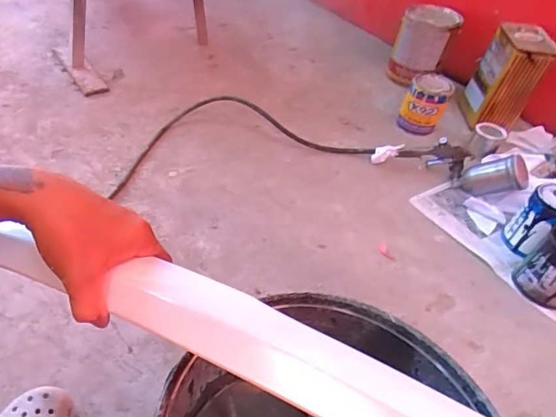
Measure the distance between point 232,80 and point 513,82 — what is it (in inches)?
29.11

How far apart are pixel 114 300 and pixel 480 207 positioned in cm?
99.3

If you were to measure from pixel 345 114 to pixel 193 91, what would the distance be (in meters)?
0.455

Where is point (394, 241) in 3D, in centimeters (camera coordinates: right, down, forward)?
(23.8, 6.9, 101.3)

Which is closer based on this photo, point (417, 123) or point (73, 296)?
point (73, 296)

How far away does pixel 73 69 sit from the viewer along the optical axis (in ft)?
4.052

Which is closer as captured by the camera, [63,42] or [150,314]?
[150,314]

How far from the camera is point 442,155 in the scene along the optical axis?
1165 millimetres

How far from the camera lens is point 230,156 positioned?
1146 mm

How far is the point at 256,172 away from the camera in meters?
1.071

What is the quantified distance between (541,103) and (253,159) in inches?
31.45

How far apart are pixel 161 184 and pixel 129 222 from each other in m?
0.725

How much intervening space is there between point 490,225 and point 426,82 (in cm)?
42.5

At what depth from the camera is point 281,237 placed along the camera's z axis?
0.974 m

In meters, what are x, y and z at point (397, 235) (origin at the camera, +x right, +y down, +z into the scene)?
(0.248, 0.059, 1.028)

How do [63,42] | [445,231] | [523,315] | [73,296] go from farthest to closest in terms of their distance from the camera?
1. [63,42]
2. [445,231]
3. [523,315]
4. [73,296]

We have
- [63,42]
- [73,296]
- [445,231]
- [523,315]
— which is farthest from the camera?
[63,42]

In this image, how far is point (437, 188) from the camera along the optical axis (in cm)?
117.6

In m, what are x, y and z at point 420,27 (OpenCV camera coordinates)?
(0.404, -0.534, 1.404)

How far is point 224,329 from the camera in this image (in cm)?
31.9

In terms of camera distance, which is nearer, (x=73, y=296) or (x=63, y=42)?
(x=73, y=296)

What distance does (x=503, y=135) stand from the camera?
4.166 ft

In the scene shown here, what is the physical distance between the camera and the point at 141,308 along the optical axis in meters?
0.320
